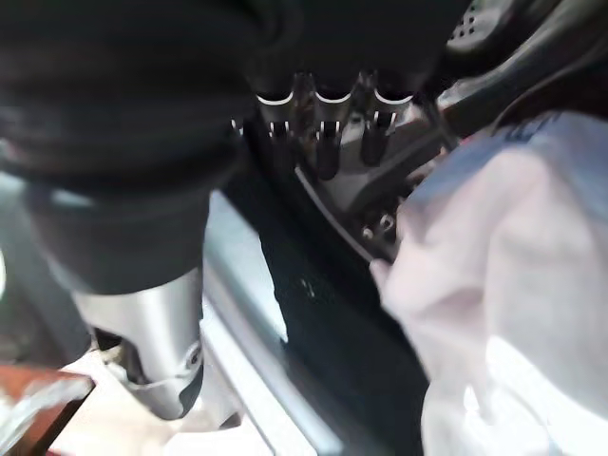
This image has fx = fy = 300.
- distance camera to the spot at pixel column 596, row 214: 10.0cm
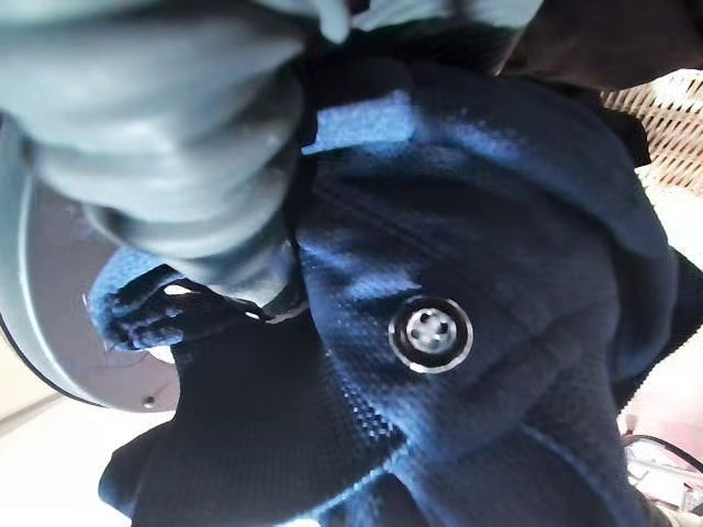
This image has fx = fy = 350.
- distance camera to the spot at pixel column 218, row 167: 6.3cm
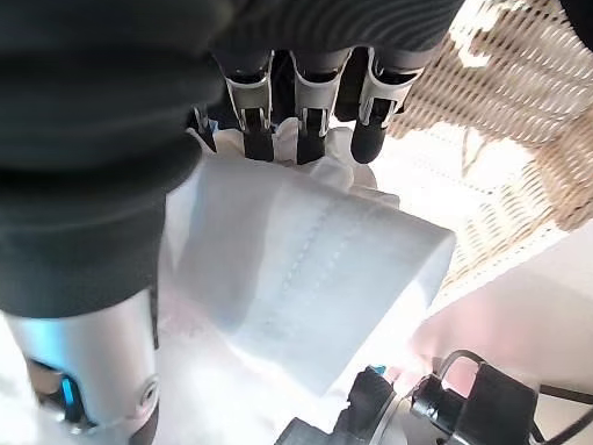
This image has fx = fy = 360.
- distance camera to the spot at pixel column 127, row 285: 6.5cm
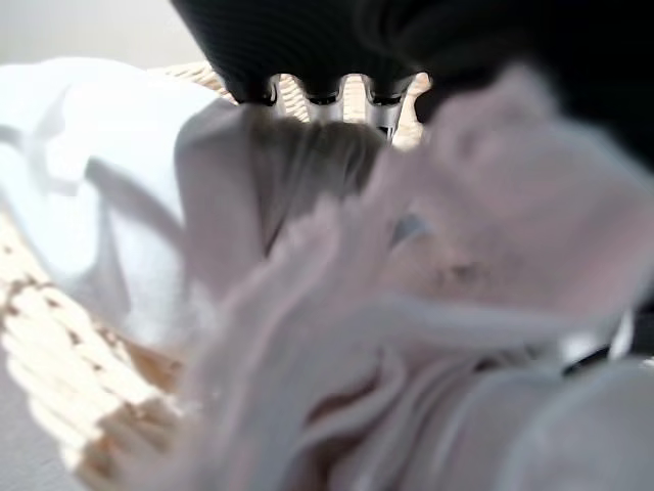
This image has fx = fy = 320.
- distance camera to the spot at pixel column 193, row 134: 10.6cm
